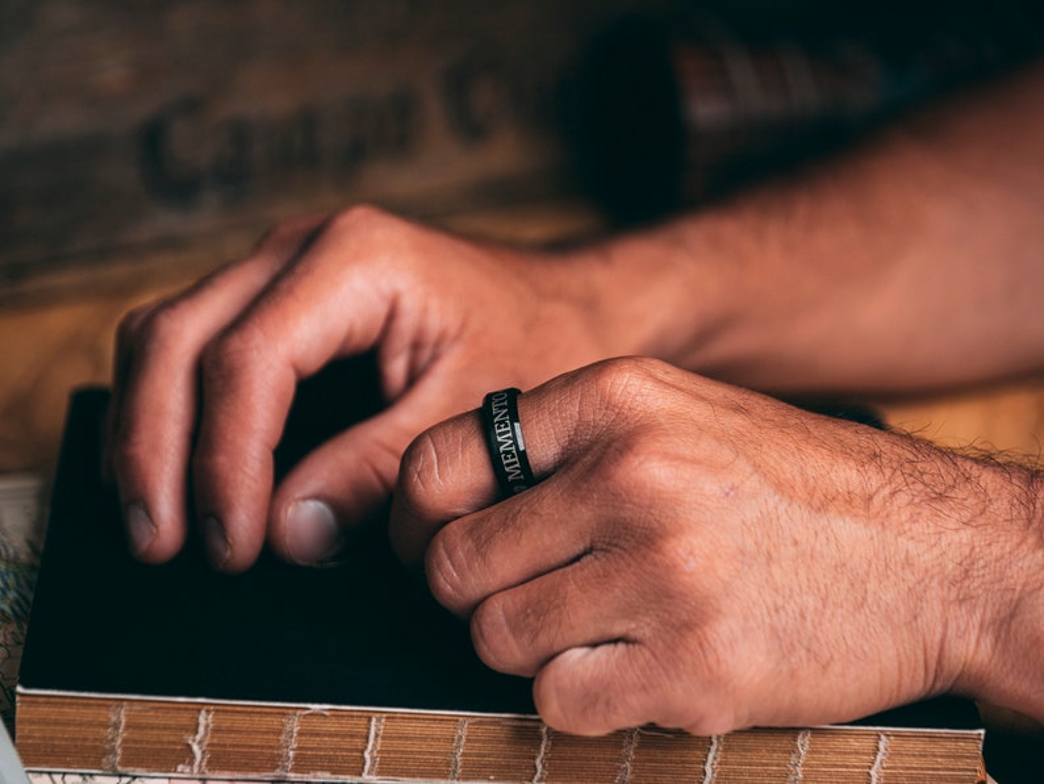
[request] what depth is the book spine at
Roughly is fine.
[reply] About 34 cm.
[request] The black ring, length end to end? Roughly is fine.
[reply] About 2 cm.
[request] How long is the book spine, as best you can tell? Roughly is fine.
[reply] About 21 cm.
